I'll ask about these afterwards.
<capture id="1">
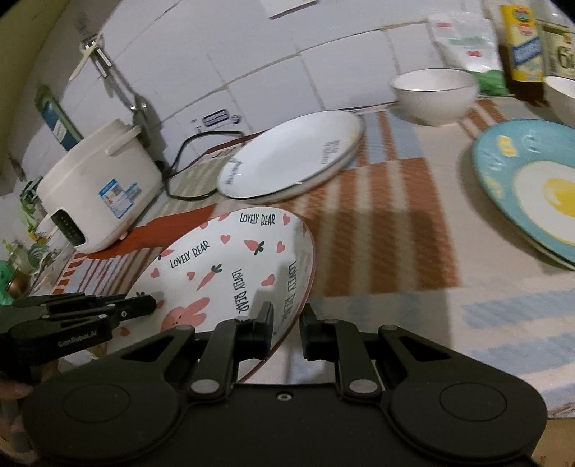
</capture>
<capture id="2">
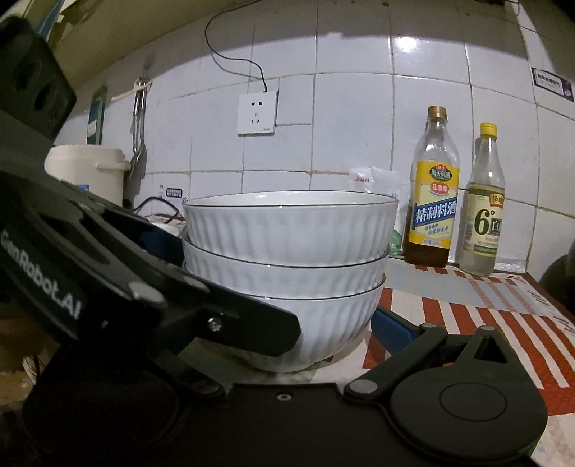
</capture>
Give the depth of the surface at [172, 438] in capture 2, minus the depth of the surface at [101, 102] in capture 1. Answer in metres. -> -0.443
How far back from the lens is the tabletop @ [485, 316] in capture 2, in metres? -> 0.211
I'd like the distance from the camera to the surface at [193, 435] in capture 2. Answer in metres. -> 0.040
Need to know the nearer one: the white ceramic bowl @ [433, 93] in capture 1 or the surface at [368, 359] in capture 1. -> surface at [368, 359] in capture 1
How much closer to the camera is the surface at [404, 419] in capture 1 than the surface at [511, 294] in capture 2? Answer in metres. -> 0.219
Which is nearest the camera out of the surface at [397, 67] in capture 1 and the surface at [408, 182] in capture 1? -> surface at [408, 182] in capture 1
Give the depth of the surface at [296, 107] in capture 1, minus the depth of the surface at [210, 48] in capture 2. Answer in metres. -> -0.073
